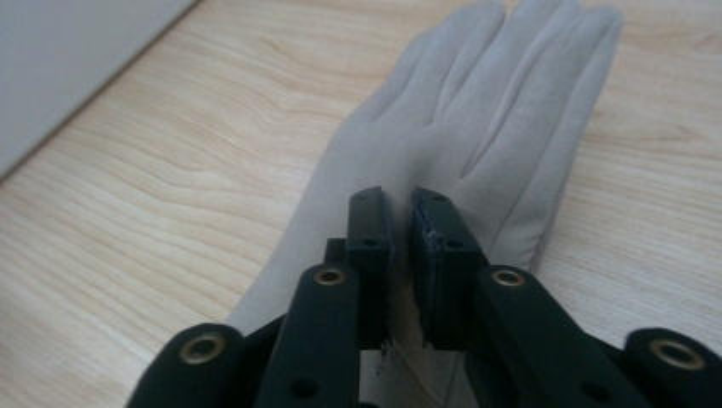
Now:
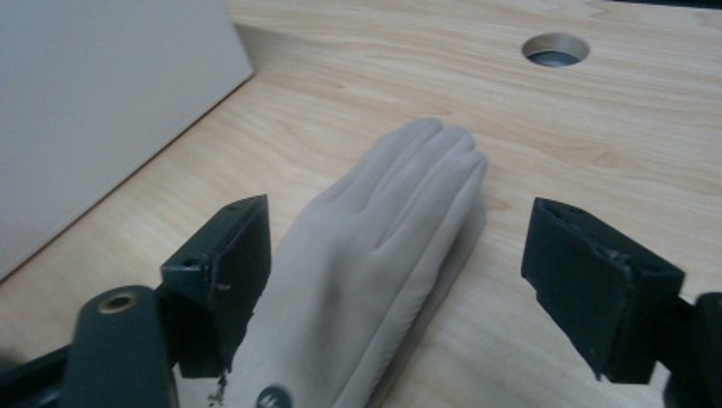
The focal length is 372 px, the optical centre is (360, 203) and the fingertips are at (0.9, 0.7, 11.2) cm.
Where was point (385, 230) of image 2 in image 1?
[474, 147]
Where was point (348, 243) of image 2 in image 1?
[422, 171]
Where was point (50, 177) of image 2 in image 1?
out of view
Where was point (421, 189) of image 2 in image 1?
[519, 81]
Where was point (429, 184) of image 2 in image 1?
[533, 70]
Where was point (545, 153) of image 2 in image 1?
[630, 46]
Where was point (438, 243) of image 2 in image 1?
[554, 160]
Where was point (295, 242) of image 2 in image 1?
[336, 181]
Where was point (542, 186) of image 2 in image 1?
[635, 84]
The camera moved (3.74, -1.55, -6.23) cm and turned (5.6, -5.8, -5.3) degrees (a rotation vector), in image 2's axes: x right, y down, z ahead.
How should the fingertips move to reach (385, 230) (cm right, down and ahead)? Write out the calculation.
Same point in image 1: (474, 147)
Lens distortion: small
With the camera's turn undone = (474, 147) rotated by (-5.6, 5.8, 5.3) degrees = (519, 195)
Parallax in x = 519 − 385 = 134 px
Pixels from centre = 519 − 360 = 159 px
Depth = (focal length × move right − pixels from centre × move ahead) / parallax = (372 × 3.74 − 159 × (-6.23)) / 134 = (1391.28 − (-990.57)) / 134 = 2381.85 / 134 = 17.8 cm
Right of the camera = (x − centre x) × depth / focal length = (385 − 360) × 17.8 / 372 = 1.2 cm
Down from the camera = (y − centre y) × depth / focal length = (230 − 203) × 17.8 / 372 = 1.3 cm
From the fingertips = (right, down, depth) − fingertips = (1.2, 1.3, 17.8) − (0.9, 0.7, 11.2) = (0.3, 0.6, 6.6) cm
Would the fingertips close on that exact spot? no
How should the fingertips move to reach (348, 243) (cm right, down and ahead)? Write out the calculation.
Same point in image 1: (422, 171)
Lens distortion: small
With the camera's turn undone = (422, 171) rotated by (-5.6, 5.8, 5.3) degrees = (462, 215)
Parallax in x = 462 − 348 = 114 px
Pixels from centre = 462 − 360 = 102 px
Depth = (focal length × move right − pixels from centre × move ahead) / parallax = (372 × 3.74 − 102 × (-6.23)) / 114 = (1391.28 − (-635.46)) / 114 = 2026.74 / 114 = 17.8 cm
Right of the camera = (x − centre x) × depth / focal length = (348 − 360) × 17.8 / 372 = -0.6 cm
Down from the camera = (y − centre y) × depth / focal length = (243 − 203) × 17.8 / 372 = 1.9 cm
From the fingertips = (right, down, depth) − fingertips = (-0.6, 1.9, 17.8) − (0.9, 0.7, 11.2) = (-1.5, 1.2, 6.6) cm
Would the fingertips close on that exact spot? no
